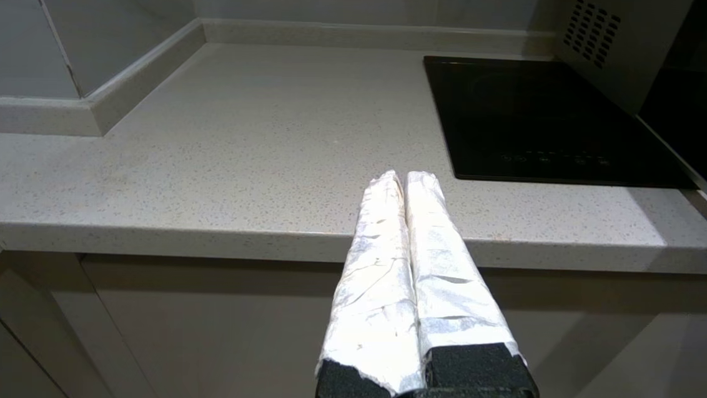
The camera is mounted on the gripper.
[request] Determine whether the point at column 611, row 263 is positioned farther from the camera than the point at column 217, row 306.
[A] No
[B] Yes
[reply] [A] No
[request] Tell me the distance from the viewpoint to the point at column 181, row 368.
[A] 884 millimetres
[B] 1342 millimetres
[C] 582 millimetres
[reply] [C] 582 millimetres
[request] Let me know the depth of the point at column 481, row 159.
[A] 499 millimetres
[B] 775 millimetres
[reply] [A] 499 millimetres
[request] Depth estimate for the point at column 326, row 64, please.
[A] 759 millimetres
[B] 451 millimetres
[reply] [A] 759 millimetres
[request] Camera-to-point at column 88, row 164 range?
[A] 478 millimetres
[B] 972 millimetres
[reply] [A] 478 millimetres
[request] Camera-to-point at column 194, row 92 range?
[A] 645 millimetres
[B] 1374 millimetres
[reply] [A] 645 millimetres
